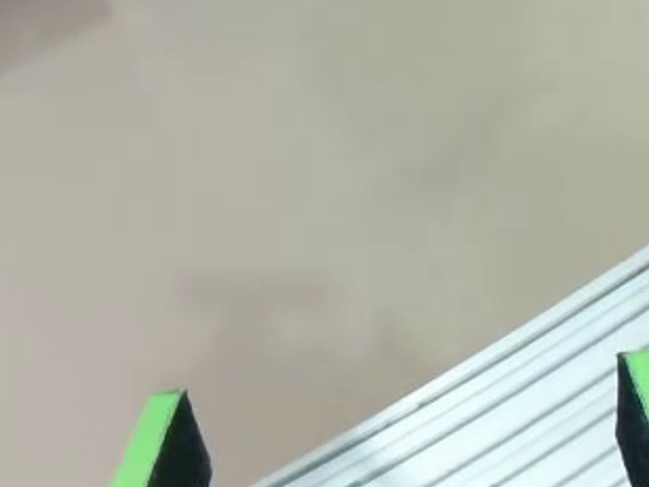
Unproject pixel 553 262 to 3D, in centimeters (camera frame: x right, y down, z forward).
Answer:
(14.5, 1.4, 47.6)

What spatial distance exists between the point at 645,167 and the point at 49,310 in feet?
1.304

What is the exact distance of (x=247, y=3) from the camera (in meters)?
0.473

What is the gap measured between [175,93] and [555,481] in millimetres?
434

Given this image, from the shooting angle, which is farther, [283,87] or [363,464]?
[363,464]

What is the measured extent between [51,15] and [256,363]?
0.843 feet

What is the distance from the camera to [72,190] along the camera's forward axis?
1.508 feet

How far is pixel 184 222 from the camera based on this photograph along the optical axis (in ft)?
1.518

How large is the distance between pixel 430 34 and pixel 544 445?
0.352 meters

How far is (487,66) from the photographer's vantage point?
48.0 cm

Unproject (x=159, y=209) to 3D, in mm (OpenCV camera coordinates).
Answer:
(-101, -19, 462)

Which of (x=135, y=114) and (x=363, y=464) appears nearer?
(x=135, y=114)

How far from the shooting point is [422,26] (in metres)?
0.479

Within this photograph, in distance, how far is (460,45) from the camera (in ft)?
1.575

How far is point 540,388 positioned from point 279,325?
0.867 ft

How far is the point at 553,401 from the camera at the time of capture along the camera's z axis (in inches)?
24.15

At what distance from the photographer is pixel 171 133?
46.5 cm

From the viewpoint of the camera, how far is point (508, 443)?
1.999 feet

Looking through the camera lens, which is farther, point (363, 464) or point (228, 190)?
point (363, 464)

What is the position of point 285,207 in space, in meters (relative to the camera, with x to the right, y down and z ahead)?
(-0.024, -0.021, 0.467)

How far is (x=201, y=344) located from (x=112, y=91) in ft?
0.543
